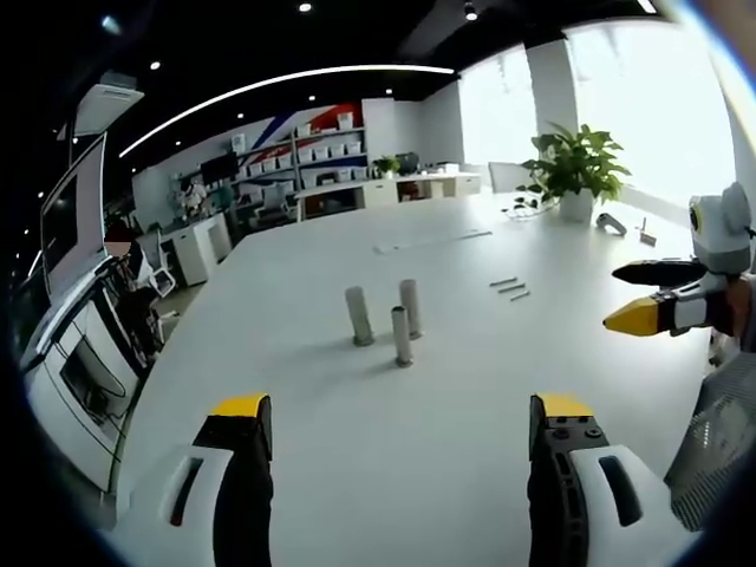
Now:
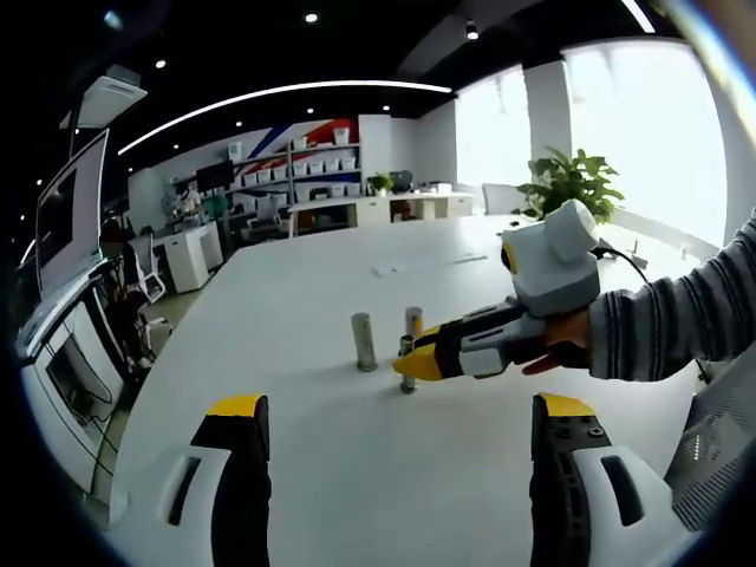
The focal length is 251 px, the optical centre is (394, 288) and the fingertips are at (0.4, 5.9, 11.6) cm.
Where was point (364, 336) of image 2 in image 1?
[359, 311]
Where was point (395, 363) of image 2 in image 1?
[390, 336]
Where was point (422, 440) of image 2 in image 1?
[416, 413]
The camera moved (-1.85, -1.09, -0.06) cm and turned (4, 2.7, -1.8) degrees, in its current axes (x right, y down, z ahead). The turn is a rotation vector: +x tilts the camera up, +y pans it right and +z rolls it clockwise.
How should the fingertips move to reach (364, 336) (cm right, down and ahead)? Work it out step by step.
Same point in image 1: (359, 311)
Lens distortion: small
With the camera's turn undone = (359, 311) rotated by (-4, -2.7, 1.8) degrees = (345, 328)
Disparity in x = 345 - 364 = -19 px
Pixels from centre = 345 - 394 = -49 px
Depth = (focal length * move right - pixels from centre * move ahead) / disparity = (251 * (-1.85) - (-49) * (-0.06)) / (-19) = (-464.35 - 2.94) / (-19) = -467.29 / (-19) = 24.6 cm
Right of the camera = (x - centre x) * depth / focal length = (364 - 394) * 24.6 / 251 = -2.9 cm
Down from the camera = (y - centre y) * depth / focal length = (336 - 288) * 24.6 / 251 = 4.7 cm
From the fingertips = (right, down, depth) - fingertips = (-2.9, 4.7, 24.6) - (0.4, 5.9, 11.6) = (-3.3, -1.2, 13.0) cm
Would closing now pinch that exact spot? no
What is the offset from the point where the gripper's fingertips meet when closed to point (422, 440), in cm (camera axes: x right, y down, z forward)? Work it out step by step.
Same point in image 1: (416, 413)
Lens distortion: too large to triangulate
Depth by eye ≈ 18.3 cm
Right of the camera ≈ 2.4 cm
Down from the camera ≈ 12.7 cm
From the fingertips = (right, down, depth) - fingertips = (2.4, 12.7, 18.3) - (0.4, 5.9, 11.6) = (2.0, 6.8, 6.7) cm
Would closing now pinch that exact spot? no
